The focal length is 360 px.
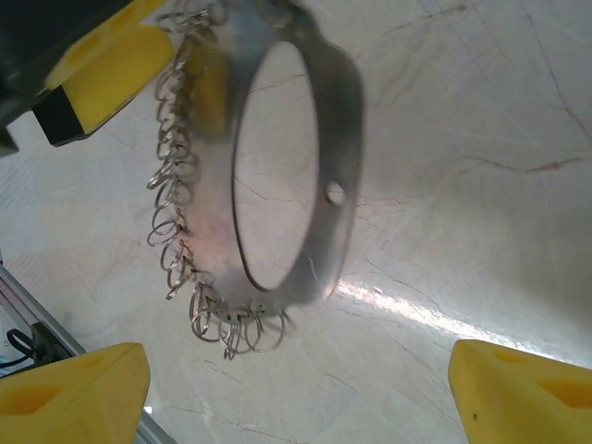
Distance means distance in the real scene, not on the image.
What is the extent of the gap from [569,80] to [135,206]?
0.245m

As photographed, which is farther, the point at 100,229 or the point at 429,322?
the point at 100,229

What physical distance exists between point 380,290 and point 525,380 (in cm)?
7.4

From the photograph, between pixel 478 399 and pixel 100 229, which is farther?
pixel 100 229

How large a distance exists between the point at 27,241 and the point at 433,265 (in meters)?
0.497

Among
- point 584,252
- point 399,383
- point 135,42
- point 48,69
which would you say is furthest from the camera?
point 135,42

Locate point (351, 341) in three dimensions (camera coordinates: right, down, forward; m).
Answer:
(0.026, 0.051, 0.155)

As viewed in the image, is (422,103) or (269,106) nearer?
(422,103)

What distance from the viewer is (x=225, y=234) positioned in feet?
0.647

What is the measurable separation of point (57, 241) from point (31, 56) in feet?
1.211

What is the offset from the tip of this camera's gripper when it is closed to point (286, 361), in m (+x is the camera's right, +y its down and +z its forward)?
(-0.004, 0.034, 0.090)

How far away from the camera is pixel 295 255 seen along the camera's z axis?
167 millimetres

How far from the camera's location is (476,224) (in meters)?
0.115

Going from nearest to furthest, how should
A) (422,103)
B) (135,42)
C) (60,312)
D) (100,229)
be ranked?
(422,103), (135,42), (100,229), (60,312)

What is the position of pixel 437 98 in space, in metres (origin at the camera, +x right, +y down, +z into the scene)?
(0.047, -0.040, 0.117)

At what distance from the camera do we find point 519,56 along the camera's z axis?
0.332 ft

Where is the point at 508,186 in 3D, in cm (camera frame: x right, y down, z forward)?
(6.5, -1.1, 10.8)

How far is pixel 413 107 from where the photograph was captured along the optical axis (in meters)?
0.122

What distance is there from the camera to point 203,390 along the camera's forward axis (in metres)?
0.238

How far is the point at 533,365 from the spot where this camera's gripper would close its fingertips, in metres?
0.052

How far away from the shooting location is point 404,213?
0.427 ft

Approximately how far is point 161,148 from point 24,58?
0.162 m

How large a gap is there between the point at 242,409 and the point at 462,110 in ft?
0.639

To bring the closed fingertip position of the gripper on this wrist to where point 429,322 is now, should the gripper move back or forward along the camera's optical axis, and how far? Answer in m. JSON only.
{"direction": "forward", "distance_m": 0.038}

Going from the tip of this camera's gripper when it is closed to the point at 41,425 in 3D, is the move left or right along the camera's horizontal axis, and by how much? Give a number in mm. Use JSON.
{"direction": "left", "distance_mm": 42}

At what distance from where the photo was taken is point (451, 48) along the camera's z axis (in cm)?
11.2

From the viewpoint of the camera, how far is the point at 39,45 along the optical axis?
66mm
